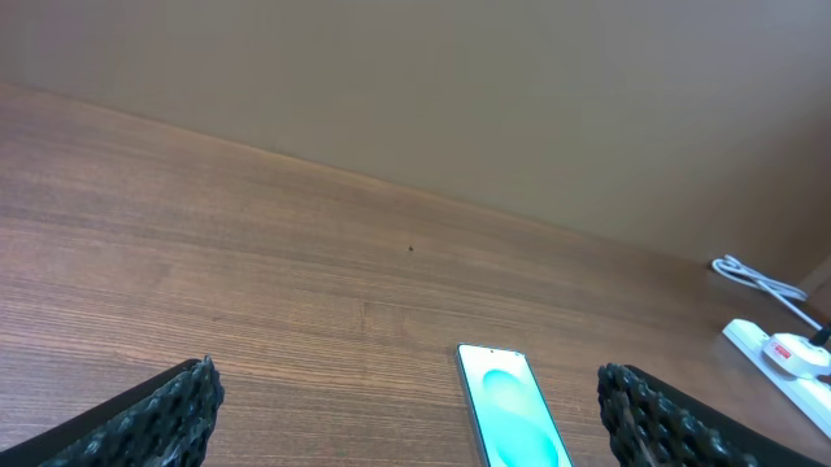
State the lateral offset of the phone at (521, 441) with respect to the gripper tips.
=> Right 7.7 centimetres
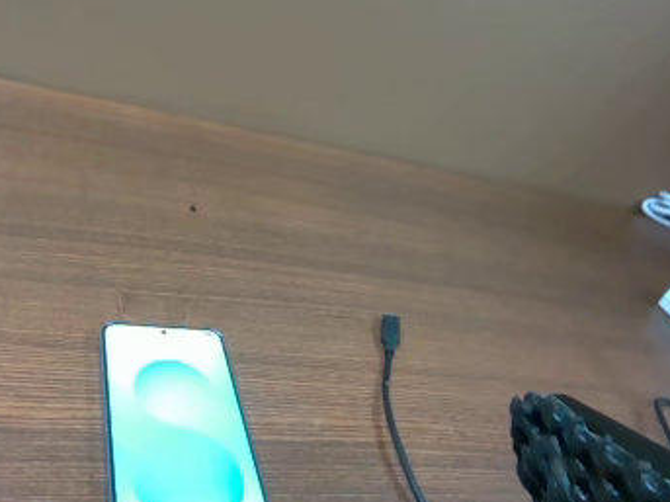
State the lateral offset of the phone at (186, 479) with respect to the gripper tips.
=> Left 2.4 centimetres
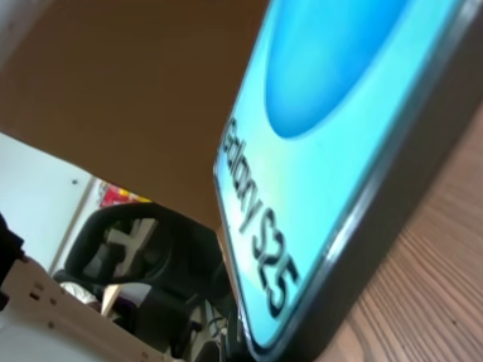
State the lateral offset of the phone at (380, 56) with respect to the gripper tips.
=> Right 1.6 centimetres
